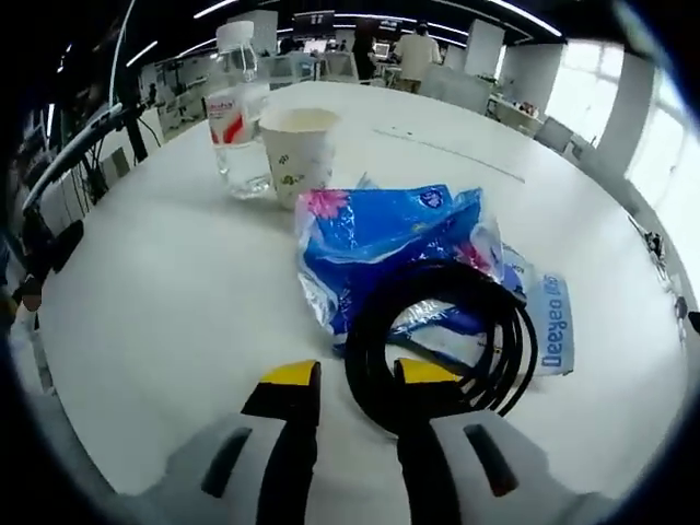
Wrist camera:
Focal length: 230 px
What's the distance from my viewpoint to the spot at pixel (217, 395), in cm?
Depth: 10.3 cm.
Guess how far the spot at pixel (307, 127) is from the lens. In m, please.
The camera is 0.174 m from the spot at pixel (307, 127).
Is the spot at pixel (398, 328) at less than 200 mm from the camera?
yep
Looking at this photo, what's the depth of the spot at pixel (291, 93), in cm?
I'd say 58.5 cm.
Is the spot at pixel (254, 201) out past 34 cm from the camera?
nope
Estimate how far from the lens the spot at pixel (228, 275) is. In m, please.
Estimated at 0.158 m.
